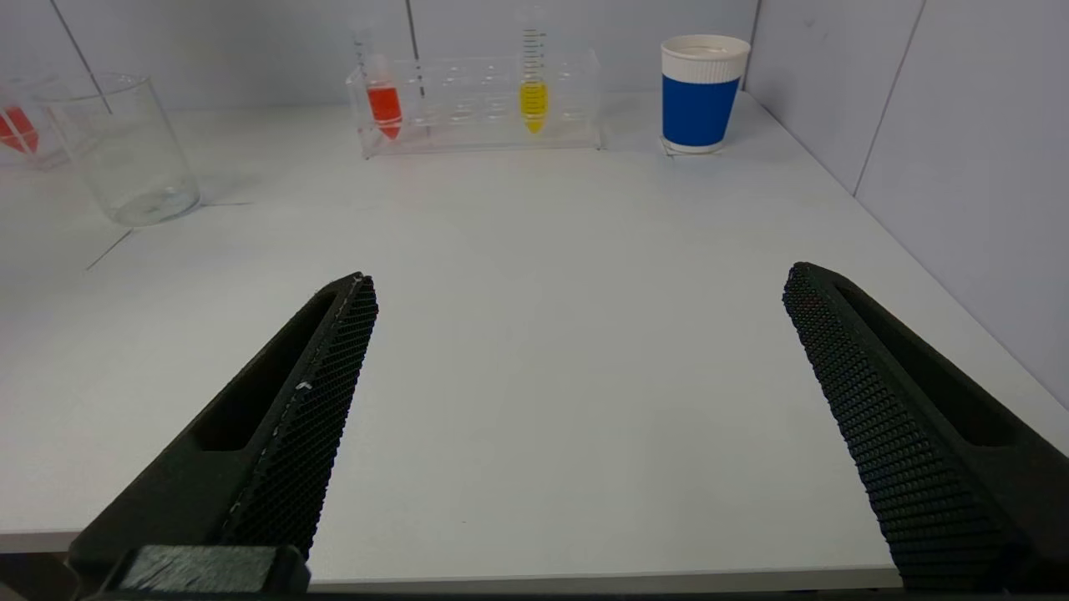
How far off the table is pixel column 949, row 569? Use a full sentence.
Relative to the table, the height of pixel column 949, row 569 is 13.8 cm.
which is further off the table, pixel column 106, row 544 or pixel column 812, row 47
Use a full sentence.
The one that's higher is pixel column 106, row 544.
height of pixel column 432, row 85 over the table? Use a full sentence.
Relative to the table, the height of pixel column 432, row 85 is 2.7 cm.
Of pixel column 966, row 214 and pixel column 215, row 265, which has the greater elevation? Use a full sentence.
The one that's higher is pixel column 966, row 214.
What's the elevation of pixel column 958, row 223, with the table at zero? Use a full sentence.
Relative to the table, the height of pixel column 958, row 223 is 3.7 cm.
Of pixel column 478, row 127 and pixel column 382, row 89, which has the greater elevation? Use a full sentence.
Of pixel column 478, row 127 and pixel column 382, row 89, pixel column 382, row 89 is higher.
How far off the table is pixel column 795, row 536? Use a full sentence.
Measured up from the table, pixel column 795, row 536 is at 0.0 cm.
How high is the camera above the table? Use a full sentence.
The camera is 21.3 cm above the table.
